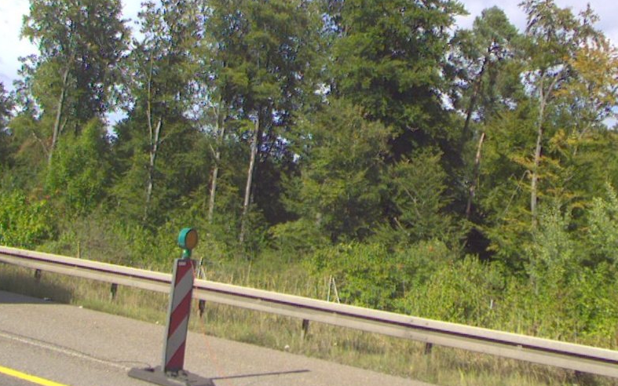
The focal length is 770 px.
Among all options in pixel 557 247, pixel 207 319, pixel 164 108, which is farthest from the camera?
pixel 164 108

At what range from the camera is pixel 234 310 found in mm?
13799

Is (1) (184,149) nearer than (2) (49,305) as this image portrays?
No

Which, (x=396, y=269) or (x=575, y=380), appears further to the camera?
(x=396, y=269)

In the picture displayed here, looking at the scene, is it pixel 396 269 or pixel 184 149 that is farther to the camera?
pixel 184 149

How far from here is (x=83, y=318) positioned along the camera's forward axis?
11.4 meters

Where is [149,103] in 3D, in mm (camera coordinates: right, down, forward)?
(-14826, -7964, 72765)

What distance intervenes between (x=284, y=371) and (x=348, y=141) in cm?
3601

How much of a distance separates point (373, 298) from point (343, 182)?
2367 centimetres

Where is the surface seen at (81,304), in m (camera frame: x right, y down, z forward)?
(-3.83, 1.81, 12.95)

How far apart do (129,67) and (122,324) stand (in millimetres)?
68765

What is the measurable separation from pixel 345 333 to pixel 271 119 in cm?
5815

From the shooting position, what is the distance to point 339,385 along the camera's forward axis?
8.50 meters

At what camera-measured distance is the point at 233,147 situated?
7113 cm

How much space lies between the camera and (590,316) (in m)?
22.0

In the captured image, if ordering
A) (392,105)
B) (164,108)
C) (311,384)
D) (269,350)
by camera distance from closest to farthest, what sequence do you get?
1. (311,384)
2. (269,350)
3. (392,105)
4. (164,108)

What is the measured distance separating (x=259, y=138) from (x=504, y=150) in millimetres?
30016

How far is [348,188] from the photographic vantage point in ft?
146

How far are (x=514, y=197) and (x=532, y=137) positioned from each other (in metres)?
6.84

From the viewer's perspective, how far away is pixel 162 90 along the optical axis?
7340cm

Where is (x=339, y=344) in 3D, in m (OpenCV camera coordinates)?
(0.46, 2.21, 11.64)

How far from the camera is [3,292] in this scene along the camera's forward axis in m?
13.4

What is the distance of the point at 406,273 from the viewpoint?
21020 mm
